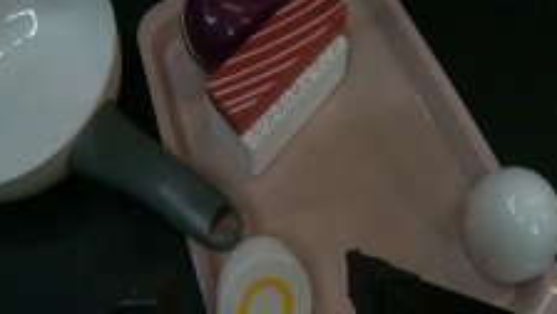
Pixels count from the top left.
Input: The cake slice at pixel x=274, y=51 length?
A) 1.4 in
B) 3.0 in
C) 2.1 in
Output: B)
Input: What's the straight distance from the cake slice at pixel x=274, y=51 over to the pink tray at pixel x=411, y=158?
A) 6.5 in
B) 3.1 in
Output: B)
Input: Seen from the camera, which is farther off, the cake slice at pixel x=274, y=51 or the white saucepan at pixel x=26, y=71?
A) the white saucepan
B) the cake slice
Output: A)
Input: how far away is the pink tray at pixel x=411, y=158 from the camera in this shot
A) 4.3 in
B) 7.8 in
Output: B)
